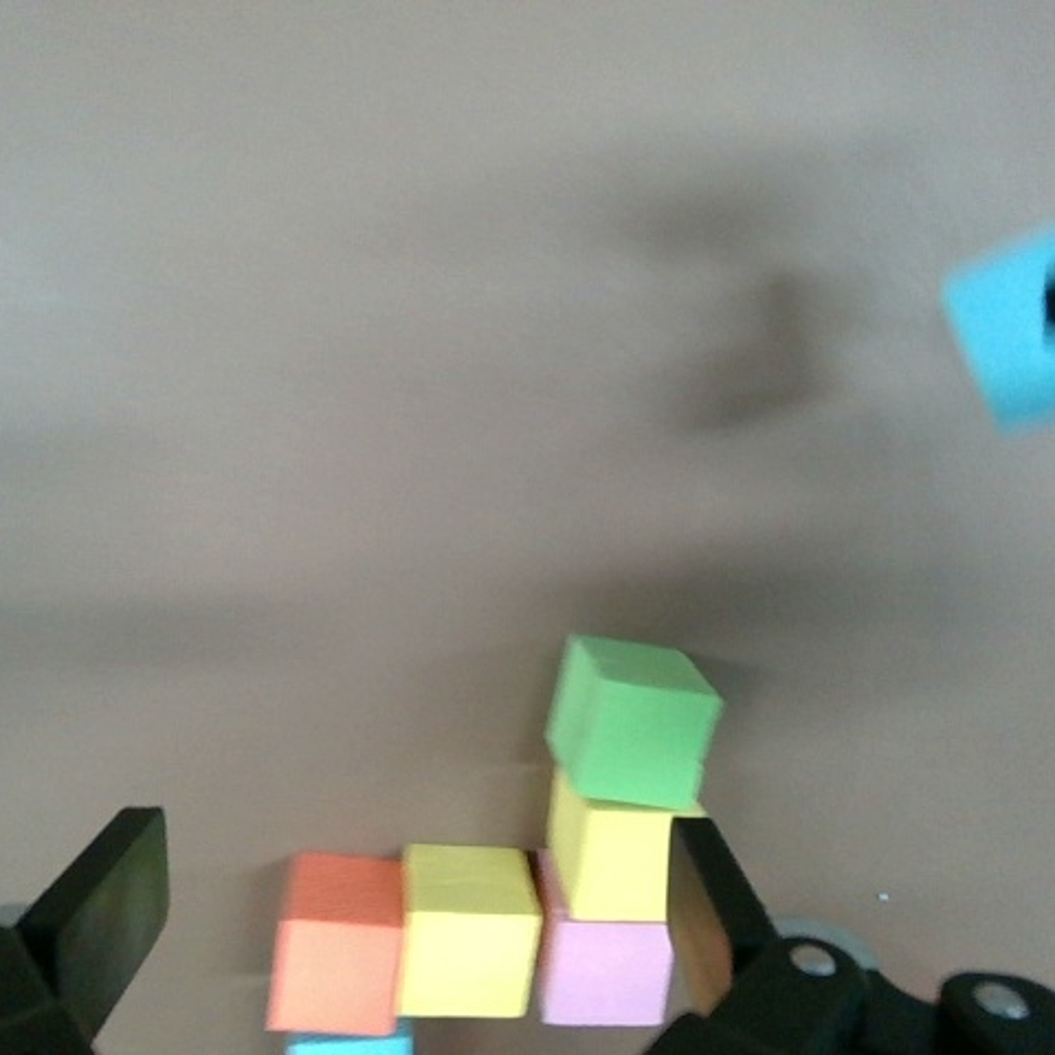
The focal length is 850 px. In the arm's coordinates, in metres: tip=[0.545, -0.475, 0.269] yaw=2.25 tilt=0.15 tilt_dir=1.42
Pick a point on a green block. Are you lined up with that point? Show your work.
Green block: pixel (634, 715)
Going straight down, the gripper lands at: (398, 555)
Error right in the image ~ 0.107 m
Error up in the image ~ -0.068 m
Image right, in the arm's axes = (cos(yaw), sin(yaw)) = (cos(2.25), sin(2.25)) = (-0.628, 0.778)
Image up, in the arm's axes = (-sin(yaw), cos(yaw)) = (-0.778, -0.628)
Move = error right * image right + error up * image up = 0.107 * (-0.628, 0.778) + (-0.068) * (-0.778, -0.628) = (-0.014, 0.126) m
Target = tip + move = (0.545, -0.475) + (-0.014, 0.126) = (0.531, -0.349) m
Length of the move = sqrt((-0.014)**2 + 0.126**2) = 0.127 m
Lined up (within 0.02 m)? 0.127 >= 0.02, so no
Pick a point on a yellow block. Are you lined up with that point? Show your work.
Yellow block: pixel (473, 906)
Going straight down, the gripper lands at: (398, 555)
Error right in the image ~ 0.030 m
Error up in the image ~ -0.170 m
Image right, in the arm's axes = (cos(yaw), sin(yaw)) = (cos(2.25), sin(2.25)) = (-0.628, 0.778)
Image up, in the arm's axes = (-sin(yaw), cos(yaw)) = (-0.778, -0.628)
Move = error right * image right + error up * image up = 0.030 * (-0.628, 0.778) + (-0.170) * (-0.778, -0.628) = (0.113, 0.130) m
Target = tip + move = (0.545, -0.475) + (0.113, 0.130) = (0.658, -0.345) m
Length of the move = sqrt(0.113**2 + 0.130**2) = 0.172 m
Lined up (within 0.02 m)? 0.172 >= 0.02, so no
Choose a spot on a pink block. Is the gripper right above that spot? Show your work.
Pink block: pixel (605, 972)
Going straight down, the gripper lands at: (398, 555)
Error right in the image ~ 0.094 m
Error up in the image ~ -0.205 m
Image right, in the arm's axes = (cos(yaw), sin(yaw)) = (cos(2.25), sin(2.25)) = (-0.628, 0.778)
Image up, in the arm's axes = (-sin(yaw), cos(yaw)) = (-0.778, -0.628)
Move = error right * image right + error up * image up = 0.094 * (-0.628, 0.778) + (-0.205) * (-0.778, -0.628) = (0.100, 0.202) m
Target = tip + move = (0.545, -0.475) + (0.100, 0.202) = (0.645, -0.273) m
Length of the move = sqrt(0.100**2 + 0.202**2) = 0.225 m
Lined up (within 0.02 m)? 0.225 >= 0.02, so no
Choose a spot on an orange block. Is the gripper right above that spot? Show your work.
Orange block: pixel (341, 913)
Going straight down, the gripper lands at: (398, 555)
Error right in the image ~ -0.035 m
Error up in the image ~ -0.169 m
Image right, in the arm's axes = (cos(yaw), sin(yaw)) = (cos(2.25), sin(2.25)) = (-0.628, 0.778)
Image up, in the arm's axes = (-sin(yaw), cos(yaw)) = (-0.778, -0.628)
Move = error right * image right + error up * image up = -0.035 * (-0.628, 0.778) + (-0.169) * (-0.778, -0.628) = (0.153, 0.079) m
Target = tip + move = (0.545, -0.475) + (0.153, 0.079) = (0.698, -0.396) m
Length of the move = sqrt(0.153**2 + 0.079**2) = 0.172 m
Lined up (within 0.02 m)? 0.172 >= 0.02, so no
